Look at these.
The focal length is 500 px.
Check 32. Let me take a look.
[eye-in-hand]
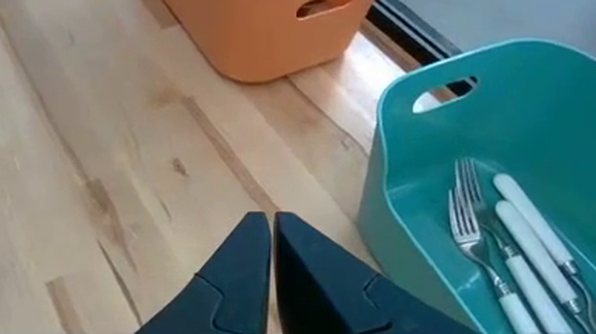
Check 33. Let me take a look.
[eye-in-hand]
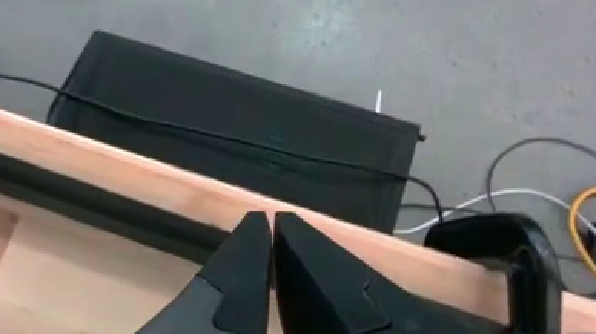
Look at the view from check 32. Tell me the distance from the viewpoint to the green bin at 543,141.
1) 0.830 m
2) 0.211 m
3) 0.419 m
3
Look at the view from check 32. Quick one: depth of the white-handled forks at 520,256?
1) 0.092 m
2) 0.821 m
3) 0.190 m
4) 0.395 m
4
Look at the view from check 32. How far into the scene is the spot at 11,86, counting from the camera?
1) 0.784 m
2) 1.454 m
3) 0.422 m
3
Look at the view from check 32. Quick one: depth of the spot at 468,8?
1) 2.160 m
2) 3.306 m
1
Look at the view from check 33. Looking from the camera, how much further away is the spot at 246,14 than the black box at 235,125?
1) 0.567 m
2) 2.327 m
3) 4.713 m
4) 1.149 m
1
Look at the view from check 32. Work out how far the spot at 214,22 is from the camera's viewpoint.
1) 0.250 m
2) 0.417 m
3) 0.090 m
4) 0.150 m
2
